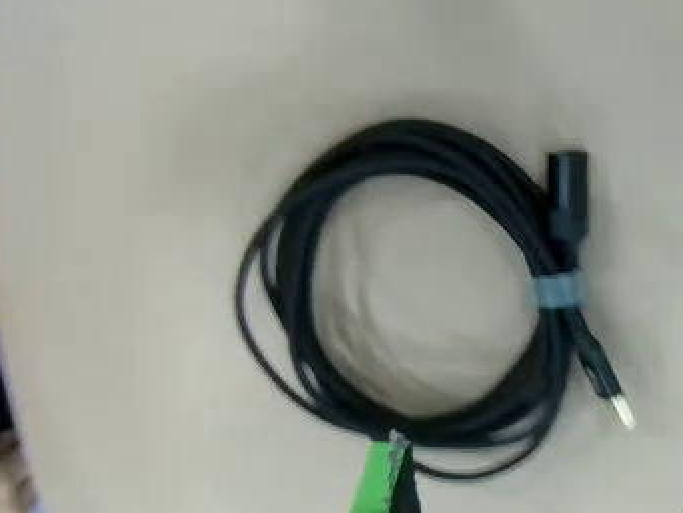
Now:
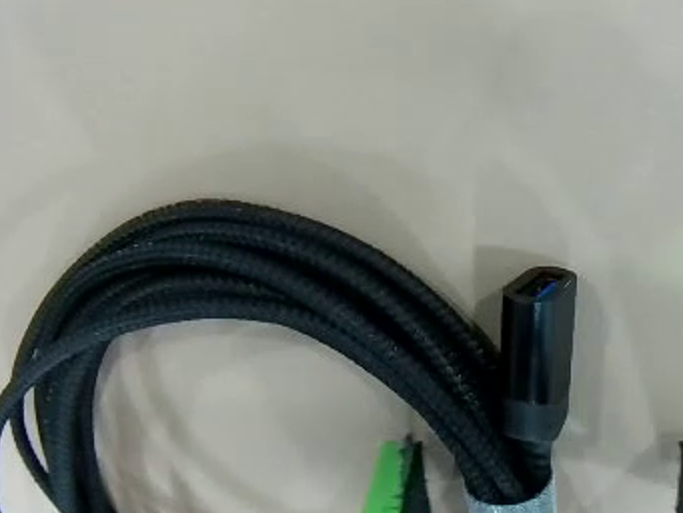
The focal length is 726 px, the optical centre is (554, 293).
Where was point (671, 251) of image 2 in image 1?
[643, 141]
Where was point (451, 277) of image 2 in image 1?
[527, 159]
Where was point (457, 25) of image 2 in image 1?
[528, 29]
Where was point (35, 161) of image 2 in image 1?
[304, 102]
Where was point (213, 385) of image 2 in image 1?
[394, 229]
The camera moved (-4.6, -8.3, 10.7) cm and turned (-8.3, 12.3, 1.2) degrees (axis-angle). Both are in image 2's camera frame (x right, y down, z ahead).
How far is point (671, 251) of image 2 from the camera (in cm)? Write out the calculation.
Same point in image 1: (643, 141)
Lens distortion: small
With the camera's turn undone = (643, 141) rotated by (8.3, -12.3, -1.2) degrees = (482, 27)
Disparity in y = 27 - 251 = -224 px
Pixels from centre = 27 - 293 = -266 px
Depth = (focal length * move down - pixels from centre * move ahead) / disparity = (726 * (-8.3) - (-266) * 10.7) / (-224) = (-6025.8 - (-2846.2)) / (-224) = -3179.6 / (-224) = 14.2 cm
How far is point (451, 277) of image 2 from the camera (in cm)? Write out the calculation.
Same point in image 1: (527, 159)
Lens distortion: small
With the camera's turn undone = (527, 159) rotated by (8.3, -12.3, -1.2) degrees = (358, 42)
Disparity in y = 42 - 277 = -235 px
Pixels from centre = 42 - 293 = -251 px
Depth = (focal length * move down - pixels from centre * move ahead) / disparity = (726 * (-8.3) - (-251) * 10.7) / (-235) = (-6025.8 - (-2685.7)) / (-235) = -3340.1 / (-235) = 14.2 cm
